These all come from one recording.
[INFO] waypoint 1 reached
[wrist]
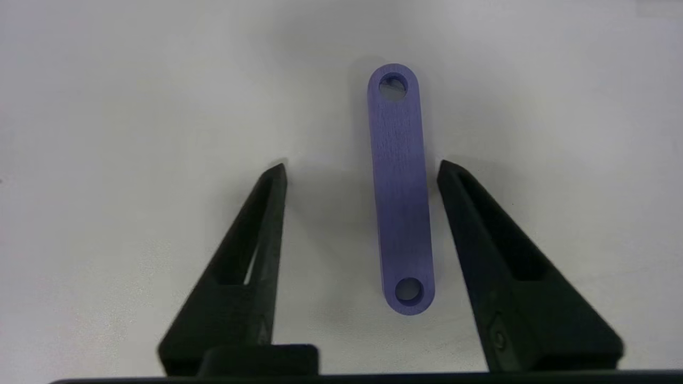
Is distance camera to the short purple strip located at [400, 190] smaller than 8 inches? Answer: Yes.
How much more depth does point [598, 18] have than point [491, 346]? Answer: 1.6 inches.
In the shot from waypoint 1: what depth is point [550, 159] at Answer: 4.7 inches.
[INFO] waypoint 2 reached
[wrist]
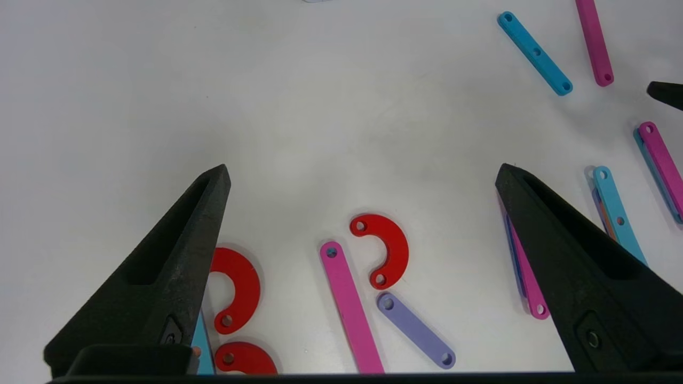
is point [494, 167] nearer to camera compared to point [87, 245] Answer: No.
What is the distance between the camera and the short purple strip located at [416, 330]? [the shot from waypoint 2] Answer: 11.9 inches.
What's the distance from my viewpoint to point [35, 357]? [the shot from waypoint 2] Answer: 10.1 inches.
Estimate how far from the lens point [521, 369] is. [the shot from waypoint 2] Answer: 12.4 inches.
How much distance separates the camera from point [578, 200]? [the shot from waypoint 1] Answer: 4.7 inches.
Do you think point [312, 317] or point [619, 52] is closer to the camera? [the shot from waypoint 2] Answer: Point [312, 317].
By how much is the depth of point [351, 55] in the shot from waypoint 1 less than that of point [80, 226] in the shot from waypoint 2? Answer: 6.2 inches.
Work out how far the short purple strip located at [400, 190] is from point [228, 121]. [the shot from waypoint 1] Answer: 2.6 inches.
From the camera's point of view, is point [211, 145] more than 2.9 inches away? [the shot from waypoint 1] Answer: Yes.
